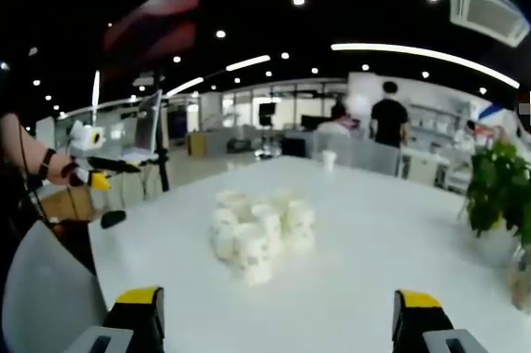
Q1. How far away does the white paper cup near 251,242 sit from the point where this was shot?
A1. About 28.7 centimetres from the camera.

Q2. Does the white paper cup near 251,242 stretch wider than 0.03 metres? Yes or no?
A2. yes

